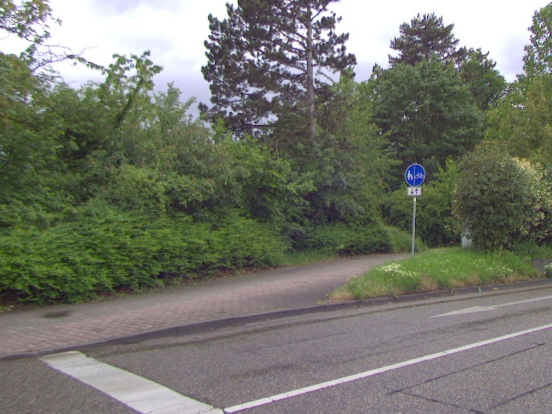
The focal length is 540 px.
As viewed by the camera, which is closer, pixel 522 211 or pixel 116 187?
pixel 116 187

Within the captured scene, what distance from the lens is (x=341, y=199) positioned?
75.4 ft

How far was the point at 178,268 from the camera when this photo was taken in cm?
1397

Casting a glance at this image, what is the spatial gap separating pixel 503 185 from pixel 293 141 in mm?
9687

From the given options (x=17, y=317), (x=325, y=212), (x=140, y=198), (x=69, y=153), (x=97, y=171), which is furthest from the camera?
(x=325, y=212)

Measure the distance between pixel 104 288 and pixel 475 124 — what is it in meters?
37.4

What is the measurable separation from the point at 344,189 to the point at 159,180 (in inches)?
475

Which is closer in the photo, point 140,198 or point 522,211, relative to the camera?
point 140,198

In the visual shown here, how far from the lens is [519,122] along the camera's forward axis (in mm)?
21252

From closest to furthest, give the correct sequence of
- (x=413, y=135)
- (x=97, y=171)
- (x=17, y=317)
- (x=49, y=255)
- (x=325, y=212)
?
(x=17, y=317) → (x=49, y=255) → (x=97, y=171) → (x=325, y=212) → (x=413, y=135)

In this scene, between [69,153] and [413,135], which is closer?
[69,153]

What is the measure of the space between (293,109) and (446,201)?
12500 mm

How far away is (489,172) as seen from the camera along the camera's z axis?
15876 mm

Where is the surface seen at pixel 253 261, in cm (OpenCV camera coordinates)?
(-68, 164, 1695)

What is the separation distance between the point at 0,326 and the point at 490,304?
27.2ft

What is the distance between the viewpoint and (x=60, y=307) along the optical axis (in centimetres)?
984

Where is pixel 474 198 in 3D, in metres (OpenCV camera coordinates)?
(5.98, -0.27, 15.85)

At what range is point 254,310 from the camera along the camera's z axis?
358 inches

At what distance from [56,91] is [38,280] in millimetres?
7789

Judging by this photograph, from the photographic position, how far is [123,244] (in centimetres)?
1182

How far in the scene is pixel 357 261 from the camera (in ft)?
63.5

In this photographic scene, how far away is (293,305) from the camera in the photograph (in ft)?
31.9

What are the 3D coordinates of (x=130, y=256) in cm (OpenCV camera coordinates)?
(-312, 105, 1196)
